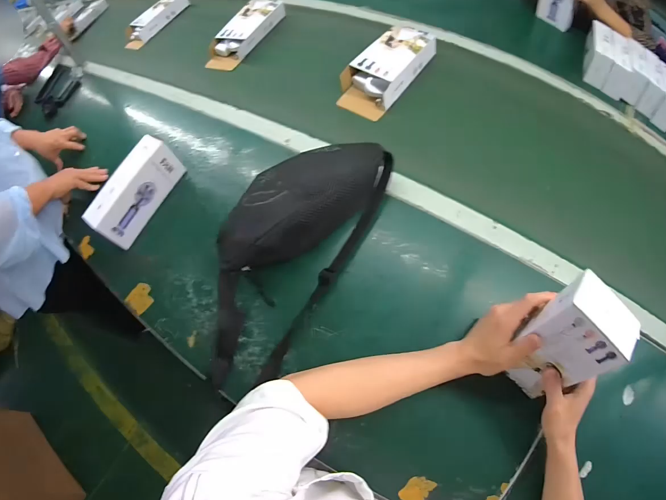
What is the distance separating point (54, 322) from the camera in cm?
101.2

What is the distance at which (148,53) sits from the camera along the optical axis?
0.84m

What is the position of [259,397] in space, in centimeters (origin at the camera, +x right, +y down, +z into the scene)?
(-8.3, 17.4, 38.2)

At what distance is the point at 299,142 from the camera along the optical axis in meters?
0.62

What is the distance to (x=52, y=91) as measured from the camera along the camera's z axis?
83.8cm

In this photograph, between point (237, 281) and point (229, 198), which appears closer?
point (237, 281)

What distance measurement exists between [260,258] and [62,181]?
469 millimetres

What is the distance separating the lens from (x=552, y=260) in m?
0.50

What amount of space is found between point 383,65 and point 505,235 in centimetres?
39.1

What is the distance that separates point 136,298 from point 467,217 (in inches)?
22.40

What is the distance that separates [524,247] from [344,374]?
0.35 meters

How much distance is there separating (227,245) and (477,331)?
0.37 m

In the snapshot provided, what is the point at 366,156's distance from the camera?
0.53 metres

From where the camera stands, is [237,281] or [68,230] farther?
[68,230]

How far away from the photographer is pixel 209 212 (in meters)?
0.60

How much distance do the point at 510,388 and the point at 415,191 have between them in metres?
0.33

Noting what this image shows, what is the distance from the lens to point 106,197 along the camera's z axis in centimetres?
51.0

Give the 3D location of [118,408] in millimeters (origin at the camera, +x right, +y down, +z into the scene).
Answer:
(-801, 630, 1068)

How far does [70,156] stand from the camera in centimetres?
69.9

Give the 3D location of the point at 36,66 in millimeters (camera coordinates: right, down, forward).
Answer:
(-1110, -676, 826)
